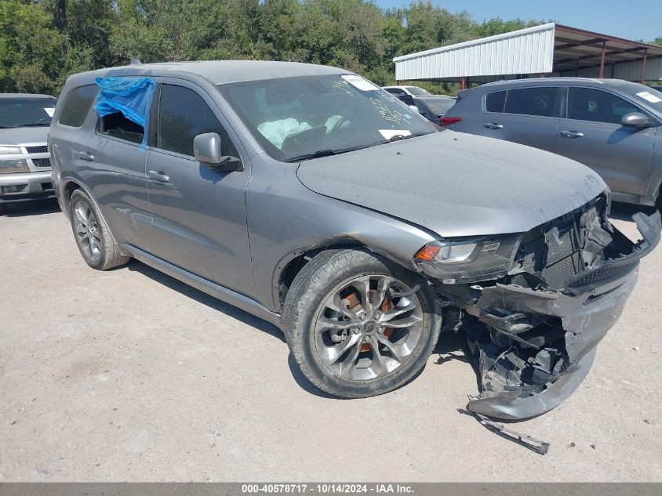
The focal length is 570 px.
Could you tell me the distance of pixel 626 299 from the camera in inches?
124

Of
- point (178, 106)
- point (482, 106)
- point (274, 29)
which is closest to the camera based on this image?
point (178, 106)

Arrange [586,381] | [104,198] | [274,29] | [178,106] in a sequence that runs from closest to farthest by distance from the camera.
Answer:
[586,381]
[178,106]
[104,198]
[274,29]

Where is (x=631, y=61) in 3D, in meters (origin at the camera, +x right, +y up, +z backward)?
(17.56, 10.90, -32.99)

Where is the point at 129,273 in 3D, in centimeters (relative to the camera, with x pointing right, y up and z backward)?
(-202, -26, -567)

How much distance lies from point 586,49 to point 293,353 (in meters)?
26.4

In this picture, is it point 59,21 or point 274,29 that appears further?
point 274,29

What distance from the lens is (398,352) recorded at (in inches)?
129

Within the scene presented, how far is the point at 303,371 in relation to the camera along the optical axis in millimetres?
3217

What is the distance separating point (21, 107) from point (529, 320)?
9.29 meters

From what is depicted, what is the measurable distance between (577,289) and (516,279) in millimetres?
305

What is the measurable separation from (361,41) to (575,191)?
37.8m

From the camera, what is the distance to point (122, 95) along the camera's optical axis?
472 cm

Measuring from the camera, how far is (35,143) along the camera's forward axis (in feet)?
27.2

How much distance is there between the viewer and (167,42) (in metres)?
27.7

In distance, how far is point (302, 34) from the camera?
36.3 meters

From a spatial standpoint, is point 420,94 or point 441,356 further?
point 420,94

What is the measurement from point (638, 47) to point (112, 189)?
2717cm

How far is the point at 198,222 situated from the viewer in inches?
154

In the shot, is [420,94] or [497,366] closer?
[497,366]

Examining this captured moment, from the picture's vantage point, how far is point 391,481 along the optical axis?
271 centimetres

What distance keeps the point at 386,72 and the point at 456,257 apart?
39040 mm

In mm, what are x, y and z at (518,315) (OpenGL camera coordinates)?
(961, -345, -2890)
